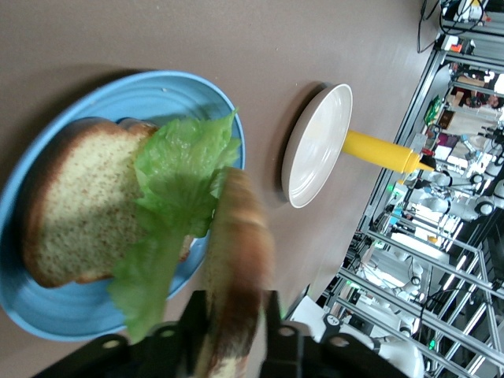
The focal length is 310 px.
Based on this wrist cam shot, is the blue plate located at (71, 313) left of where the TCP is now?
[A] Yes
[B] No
[A]

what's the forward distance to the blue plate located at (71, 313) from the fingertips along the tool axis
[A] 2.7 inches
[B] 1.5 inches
[B]

